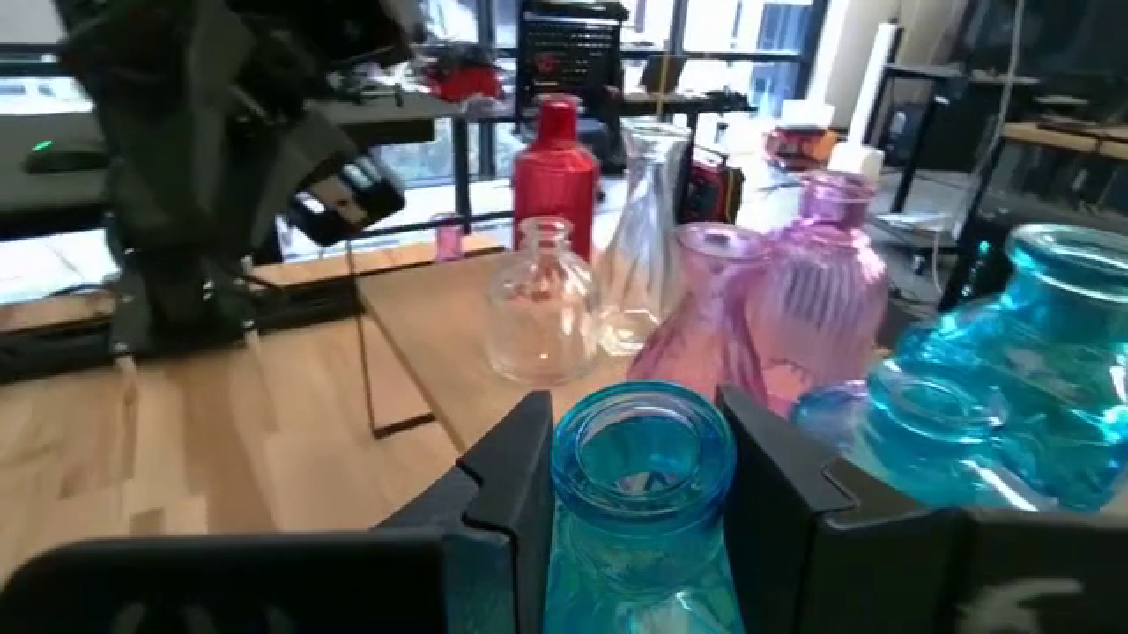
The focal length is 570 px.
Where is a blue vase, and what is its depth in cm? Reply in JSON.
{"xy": [644, 449], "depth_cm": 10.0}
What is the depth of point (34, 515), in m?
0.389
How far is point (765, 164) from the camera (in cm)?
491.1
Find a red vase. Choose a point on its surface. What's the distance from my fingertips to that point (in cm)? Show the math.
Where the fingertips would meet: at (632, 415), depth ≈ 10.9 cm
Red vase: at (554, 164), depth ≈ 38.0 cm
Ahead = object depth − fingertip depth = 38.0 − 10.9 = 27.1 cm
Right of the fingertips ≈ -2.5 cm
Down from the fingertips ≈ -12.0 cm
Straight-line distance = √(ahead² + right² + down²) = √(27.1² + (-2.5)² + (-12.0)²) = 29.7 cm
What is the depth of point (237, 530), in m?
0.388
